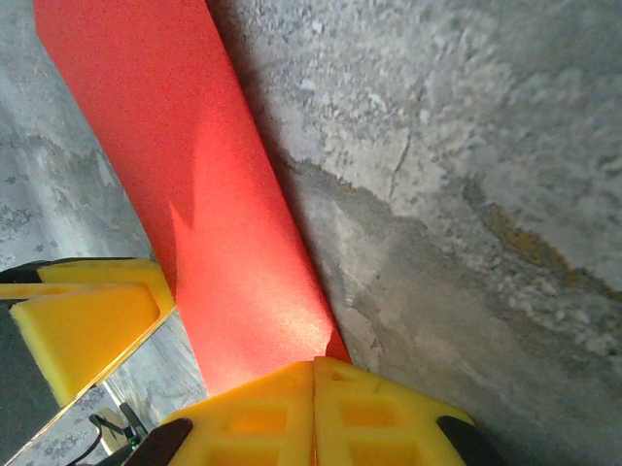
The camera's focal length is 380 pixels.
### Give me the range from the camera to the surface at (560, 432). Answer in a sentence.
From the lens, the surface at (560, 432) is about 5.2 centimeters away.

### which is deeper the surface at (213, 228) or the surface at (593, 310)
Answer in a sentence.
Of the surface at (213, 228) and the surface at (593, 310), the one farther from the camera is the surface at (213, 228).

### Determine whether the surface at (89, 109) is positioned farther from the camera than the surface at (87, 316).
Yep

### Can you tell how far the surface at (139, 314) is from the camera? Answer in a sentence.
The scene depth at the surface at (139, 314) is 13.3 centimeters.

### How much is the distance from the surface at (139, 314) to the surface at (560, 432)? Answer in a sentence.
The surface at (560, 432) lies at a distance from the surface at (139, 314) of about 12.5 centimeters.

### Find the distance between the surface at (231, 31) and the camera. Answer in a sentence.
The scene depth at the surface at (231, 31) is 7.7 centimeters.

### Next, the distance between the surface at (593, 310) and the surface at (89, 109). Answer in a sentence.
Between the surface at (593, 310) and the surface at (89, 109), the distance is 16.6 centimeters.

